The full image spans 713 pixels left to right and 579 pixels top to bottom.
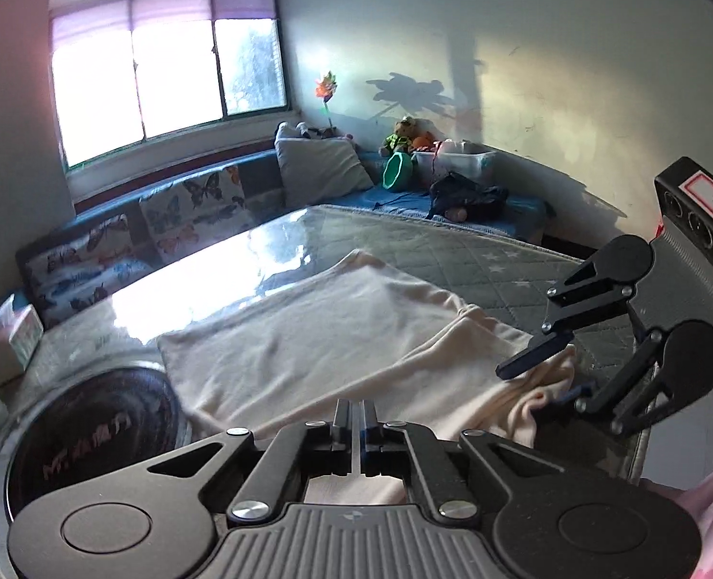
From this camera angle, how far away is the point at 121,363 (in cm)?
33.3

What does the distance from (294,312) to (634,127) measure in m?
1.917

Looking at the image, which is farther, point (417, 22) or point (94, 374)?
point (417, 22)

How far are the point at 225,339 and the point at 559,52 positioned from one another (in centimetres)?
205.1

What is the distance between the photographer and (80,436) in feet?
0.779

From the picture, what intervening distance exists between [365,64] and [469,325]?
2560 millimetres

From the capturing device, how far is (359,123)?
251.7cm

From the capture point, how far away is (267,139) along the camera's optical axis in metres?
2.653

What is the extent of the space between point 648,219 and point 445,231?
1641 mm

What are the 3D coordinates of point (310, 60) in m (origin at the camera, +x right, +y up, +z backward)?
(-0.378, 1.924, -2.532)

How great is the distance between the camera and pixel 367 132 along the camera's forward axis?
2.504 metres

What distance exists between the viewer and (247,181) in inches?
77.96

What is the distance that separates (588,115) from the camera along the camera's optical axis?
1411 millimetres

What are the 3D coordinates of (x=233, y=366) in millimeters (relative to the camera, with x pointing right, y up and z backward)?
(-110, -67, -301)

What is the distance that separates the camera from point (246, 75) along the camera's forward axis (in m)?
2.565

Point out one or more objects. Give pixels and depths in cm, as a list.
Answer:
- cushioned bench (161, 225): 161.8 cm
- round dark inset (94, 445): 23.0 cm
- cream garment (334, 339): 32.0 cm
- quilted grey table (473, 253): 47.4 cm

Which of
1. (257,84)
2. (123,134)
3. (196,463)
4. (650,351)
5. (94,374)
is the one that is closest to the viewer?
(196,463)
